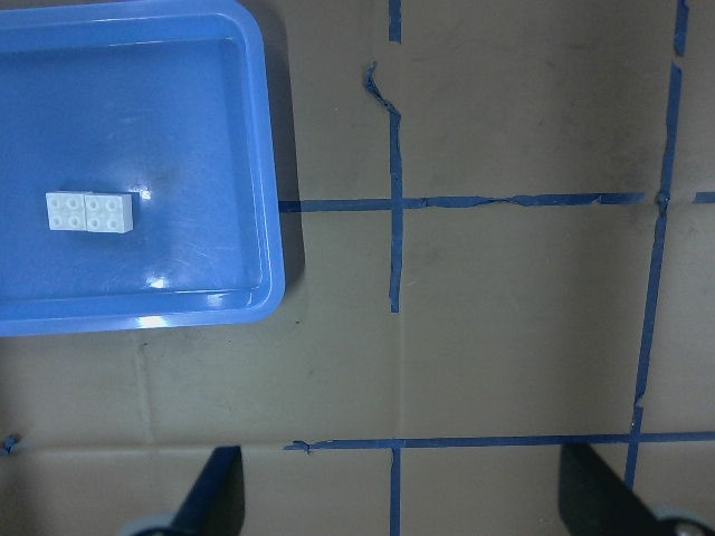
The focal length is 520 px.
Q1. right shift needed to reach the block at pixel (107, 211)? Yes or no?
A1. no

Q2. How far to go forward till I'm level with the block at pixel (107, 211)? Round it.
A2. 30 centimeters

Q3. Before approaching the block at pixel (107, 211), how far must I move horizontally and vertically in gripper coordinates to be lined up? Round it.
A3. 23 centimeters to the left / 7 centimeters up

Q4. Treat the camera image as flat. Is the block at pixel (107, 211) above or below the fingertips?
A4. above

